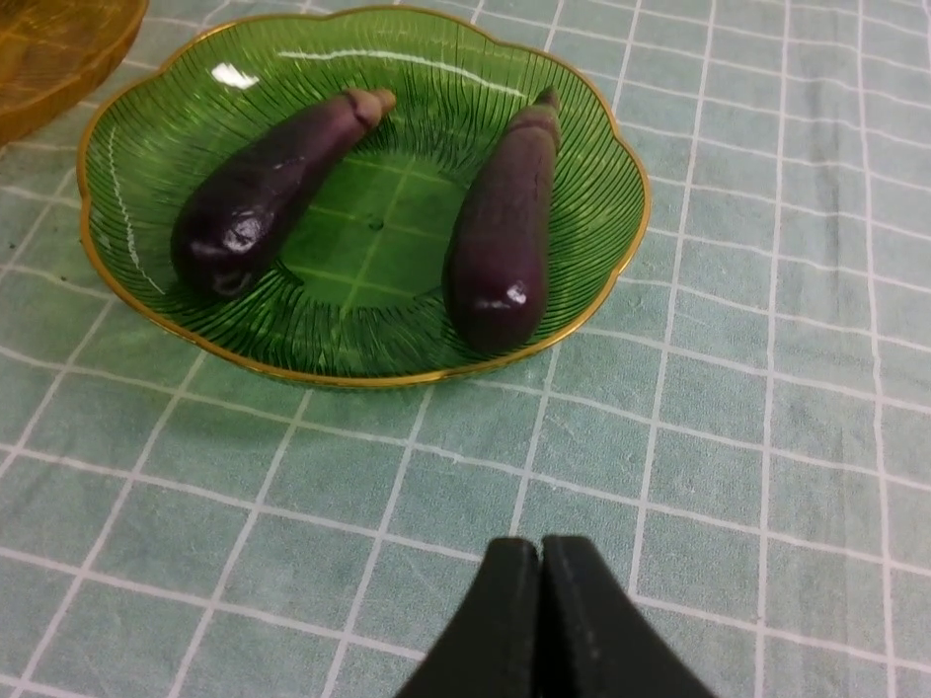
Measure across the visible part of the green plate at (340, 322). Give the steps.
True size ≈ 24.6 cm
Edge pixels: (83, 215), (648, 179)
Size in pixels = √((648 - 83)² + (215 - 179)²) = 566 px
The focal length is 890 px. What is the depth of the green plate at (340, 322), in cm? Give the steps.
Depth = focal length · true size / size in pixels = 890 · 24.6 / 566 = 38.7 cm
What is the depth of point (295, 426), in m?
0.358
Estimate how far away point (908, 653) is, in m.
0.326
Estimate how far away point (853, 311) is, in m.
0.429
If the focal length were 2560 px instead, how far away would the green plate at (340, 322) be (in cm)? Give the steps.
Depth = focal length · true size / size in pixels = 2560 · 24.6 / 566 = 111.3 cm
